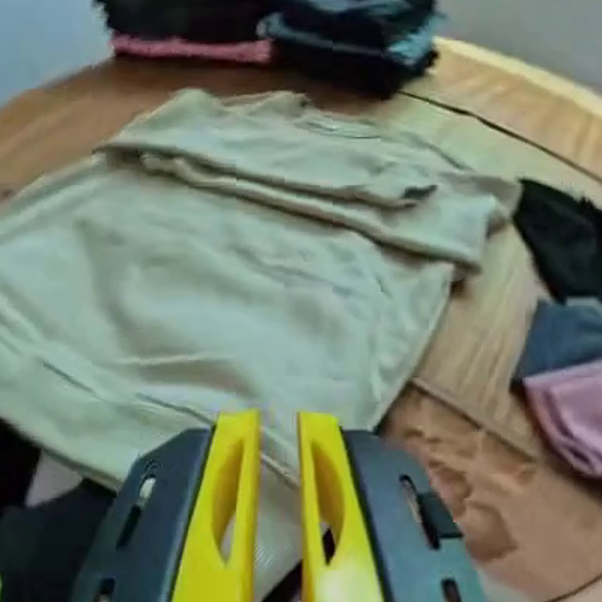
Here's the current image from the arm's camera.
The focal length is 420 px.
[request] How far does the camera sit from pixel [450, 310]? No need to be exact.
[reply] 388 millimetres
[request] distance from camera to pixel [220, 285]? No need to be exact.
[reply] 384 millimetres
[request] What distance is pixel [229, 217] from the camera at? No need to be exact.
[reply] 459 millimetres
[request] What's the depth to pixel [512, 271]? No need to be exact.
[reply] 443 millimetres
